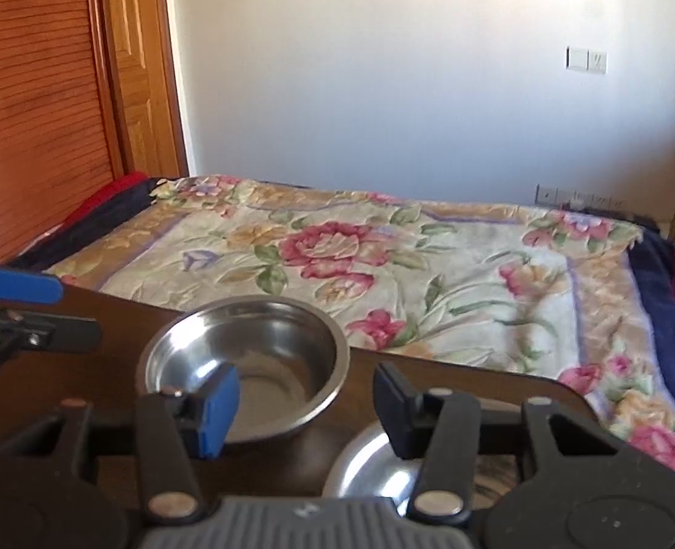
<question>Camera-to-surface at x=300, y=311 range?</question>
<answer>Roughly 0.264m from the viewpoint.</answer>
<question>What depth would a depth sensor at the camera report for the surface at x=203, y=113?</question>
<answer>2.152m from the camera.</answer>
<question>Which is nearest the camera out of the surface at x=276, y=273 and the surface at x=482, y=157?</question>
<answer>The surface at x=276, y=273 is closest.</answer>
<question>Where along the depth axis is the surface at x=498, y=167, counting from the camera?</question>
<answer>I'd say 1.792m.</answer>
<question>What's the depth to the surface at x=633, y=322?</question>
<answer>The camera is 0.720m from the surface at x=633, y=322.</answer>
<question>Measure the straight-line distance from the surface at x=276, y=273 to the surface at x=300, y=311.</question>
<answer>That's roughly 0.691m.</answer>
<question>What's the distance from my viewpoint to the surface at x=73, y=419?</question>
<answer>0.074m from the camera.</answer>
